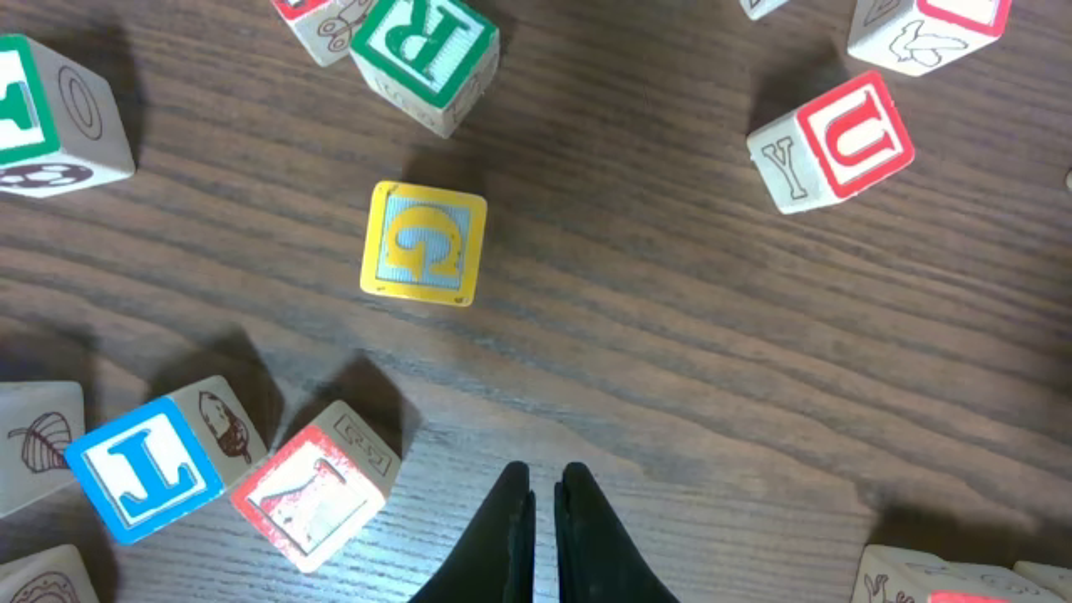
the yellow cube at pixel [426, 220] aperture needed ... 2.9 centimeters
3D distance between the yellow cube at pixel [426, 220] and the block at pixel [64, 148] ... 9.2 centimeters
sensor-to-yellow cube at pixel [426, 220] distance ... 14.4 centimeters
